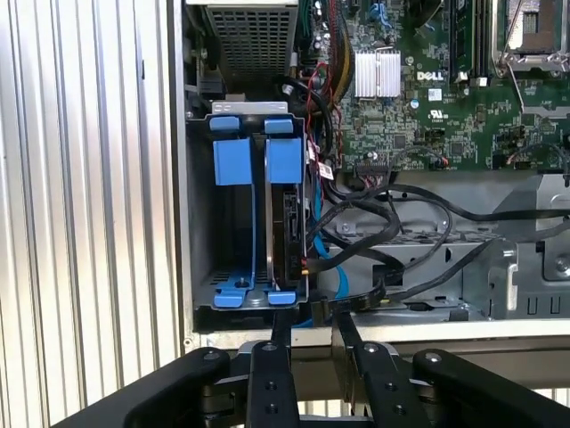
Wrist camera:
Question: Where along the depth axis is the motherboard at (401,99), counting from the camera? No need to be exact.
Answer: Roughly 34 centimetres from the viewpoint.

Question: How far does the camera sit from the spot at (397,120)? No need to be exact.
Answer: It's about 35 centimetres away.

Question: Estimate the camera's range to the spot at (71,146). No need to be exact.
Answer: That's 35 centimetres.

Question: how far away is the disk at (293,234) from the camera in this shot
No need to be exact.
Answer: Around 22 centimetres.

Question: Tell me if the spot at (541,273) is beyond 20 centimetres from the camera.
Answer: yes

